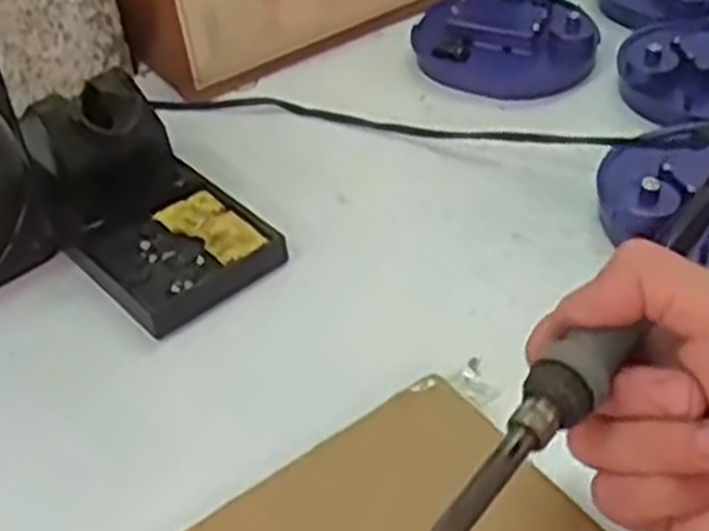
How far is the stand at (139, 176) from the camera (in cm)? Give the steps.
Edges: (37, 101), (225, 299)
Actual size ≈ 12.4 cm
Size in the image = √((225 - 37)² + (299 - 101)²) = 273 px
Focal length ≈ 960 px
Depth = focal length × actual size / size in the image = 960 × 12.4 / 273 = 43.6 cm
